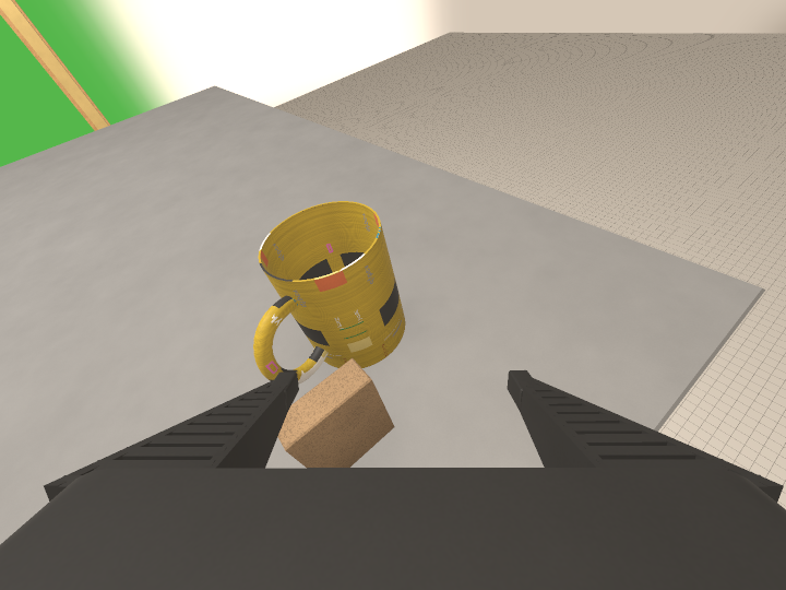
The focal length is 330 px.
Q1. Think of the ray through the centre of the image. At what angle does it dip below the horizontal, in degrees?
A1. 46

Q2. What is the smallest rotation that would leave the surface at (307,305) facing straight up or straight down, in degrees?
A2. 90

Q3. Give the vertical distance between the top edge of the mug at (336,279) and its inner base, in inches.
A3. 3.5

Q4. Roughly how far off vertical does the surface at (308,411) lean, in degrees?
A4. 90

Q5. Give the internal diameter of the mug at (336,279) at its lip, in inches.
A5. 2.9

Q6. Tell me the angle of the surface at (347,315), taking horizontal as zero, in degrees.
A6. 90

